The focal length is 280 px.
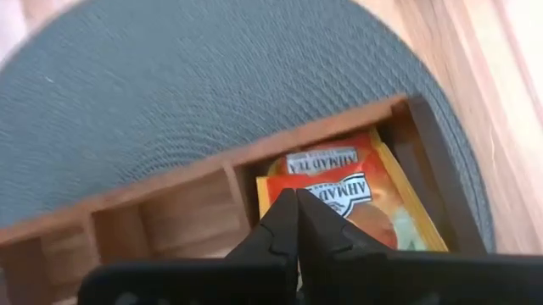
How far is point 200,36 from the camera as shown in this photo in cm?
18.2

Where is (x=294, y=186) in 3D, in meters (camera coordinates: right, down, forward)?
(0.011, 0.014, 0.121)

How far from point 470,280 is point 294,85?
0.146 meters

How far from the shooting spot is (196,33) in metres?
0.182

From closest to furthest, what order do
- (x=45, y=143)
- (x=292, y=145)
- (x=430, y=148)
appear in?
(x=430, y=148) → (x=292, y=145) → (x=45, y=143)

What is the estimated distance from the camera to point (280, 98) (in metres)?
0.170

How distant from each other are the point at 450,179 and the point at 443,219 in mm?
15

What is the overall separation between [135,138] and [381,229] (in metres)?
0.160

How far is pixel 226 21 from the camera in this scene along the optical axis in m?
0.179

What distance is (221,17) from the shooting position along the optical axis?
18.0cm

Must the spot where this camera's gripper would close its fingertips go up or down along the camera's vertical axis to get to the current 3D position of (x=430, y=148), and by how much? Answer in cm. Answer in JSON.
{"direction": "up", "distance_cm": 2.0}

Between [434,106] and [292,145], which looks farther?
[434,106]

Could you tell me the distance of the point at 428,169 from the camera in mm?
98

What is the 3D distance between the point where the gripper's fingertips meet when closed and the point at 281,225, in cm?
3.7

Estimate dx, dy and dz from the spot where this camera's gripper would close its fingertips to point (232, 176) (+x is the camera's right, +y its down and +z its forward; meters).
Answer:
(-0.027, -0.008, 0.015)

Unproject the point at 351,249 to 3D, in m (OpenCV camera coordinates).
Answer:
(0.018, 0.021, 0.061)

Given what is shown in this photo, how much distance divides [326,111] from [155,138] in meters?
0.112

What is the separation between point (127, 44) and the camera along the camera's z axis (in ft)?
0.625

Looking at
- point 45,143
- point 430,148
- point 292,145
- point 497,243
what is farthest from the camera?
point 45,143

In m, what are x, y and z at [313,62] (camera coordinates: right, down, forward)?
(0.027, -0.056, 0.168)

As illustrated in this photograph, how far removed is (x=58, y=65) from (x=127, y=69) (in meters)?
0.057

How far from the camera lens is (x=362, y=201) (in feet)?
0.366

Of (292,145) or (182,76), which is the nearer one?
(292,145)

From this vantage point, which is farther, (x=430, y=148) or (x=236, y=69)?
(x=236, y=69)

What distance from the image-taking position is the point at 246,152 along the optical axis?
0.408 ft

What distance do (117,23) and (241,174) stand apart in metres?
0.154

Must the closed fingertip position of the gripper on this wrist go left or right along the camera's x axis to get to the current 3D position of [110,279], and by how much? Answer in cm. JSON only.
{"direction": "left", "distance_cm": 3.1}
